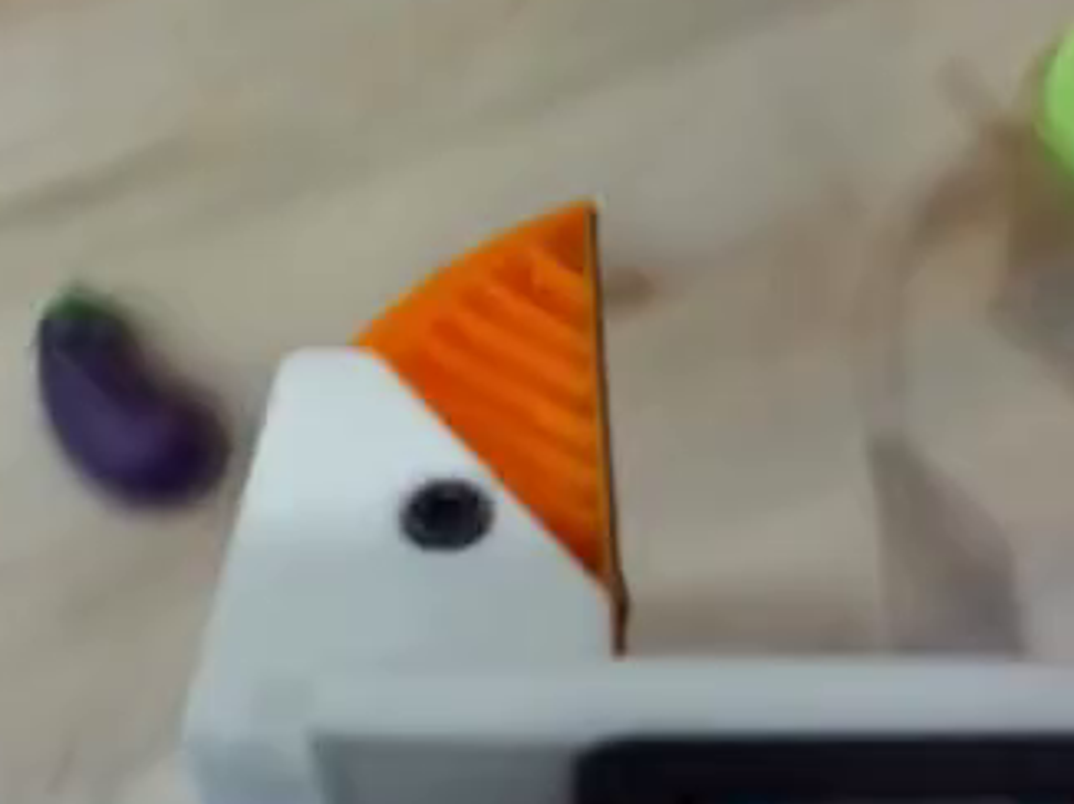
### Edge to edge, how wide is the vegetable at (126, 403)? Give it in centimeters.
4.6 cm

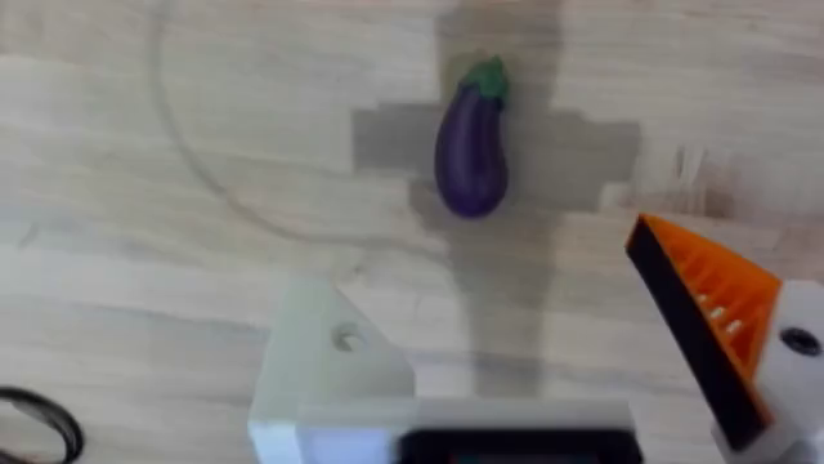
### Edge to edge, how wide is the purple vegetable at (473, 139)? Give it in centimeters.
3.8 cm

